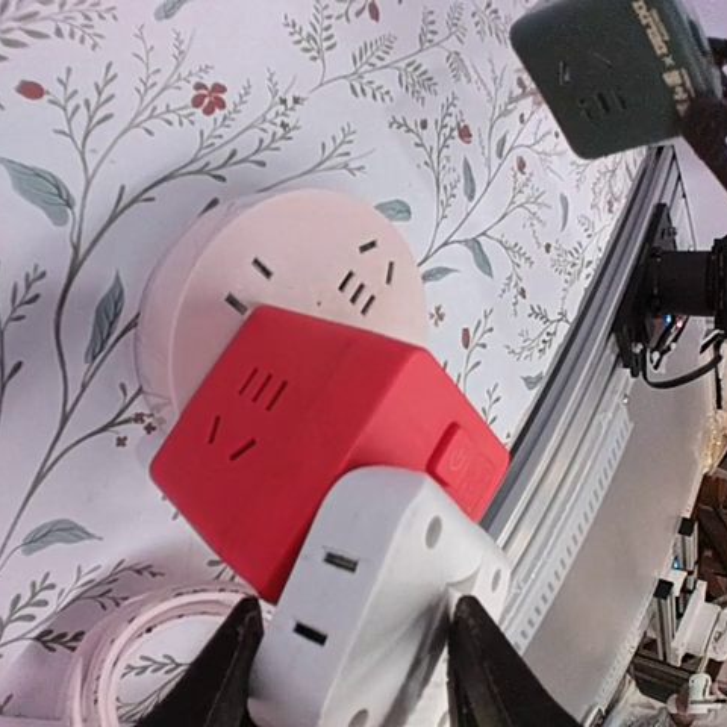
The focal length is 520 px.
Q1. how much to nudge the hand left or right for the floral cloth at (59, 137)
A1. Left 9.1 cm

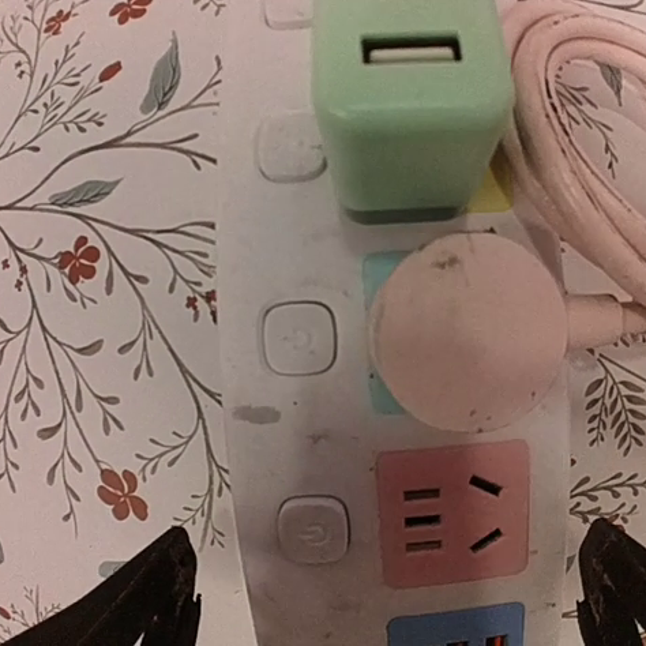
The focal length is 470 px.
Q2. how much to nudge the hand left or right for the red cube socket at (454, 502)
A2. Right 1.4 cm

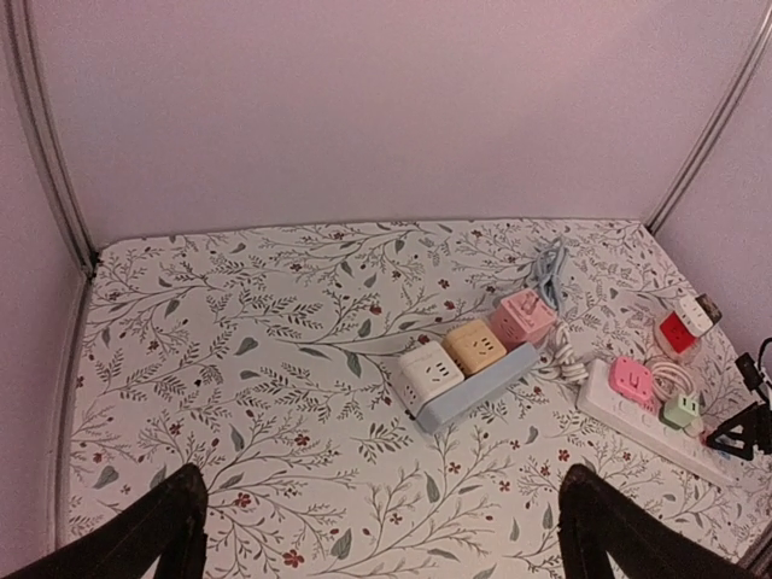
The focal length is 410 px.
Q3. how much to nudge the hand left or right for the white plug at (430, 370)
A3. Right 4.9 cm

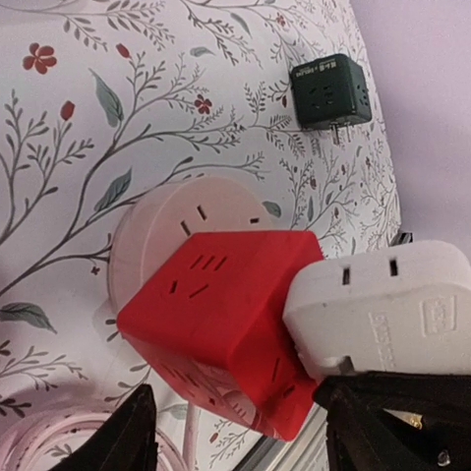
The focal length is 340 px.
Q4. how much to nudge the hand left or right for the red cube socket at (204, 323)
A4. Left 1.2 cm

